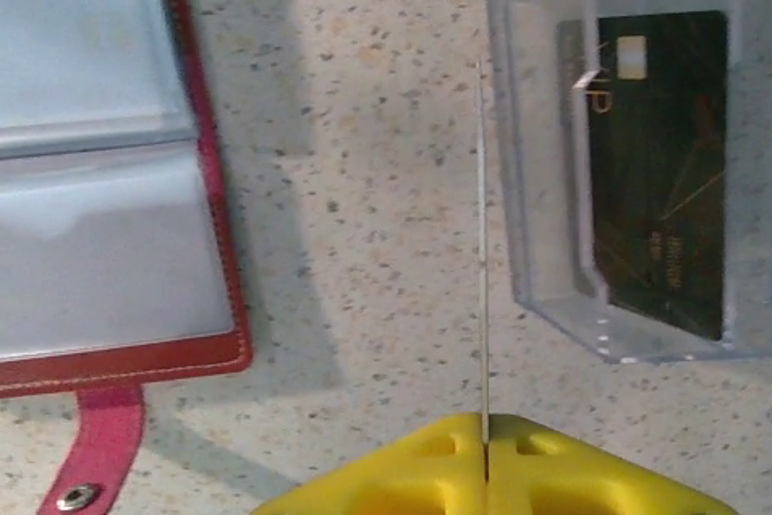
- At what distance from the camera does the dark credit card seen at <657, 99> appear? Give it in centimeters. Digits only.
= 16.3
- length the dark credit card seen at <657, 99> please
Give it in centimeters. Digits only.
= 8.4
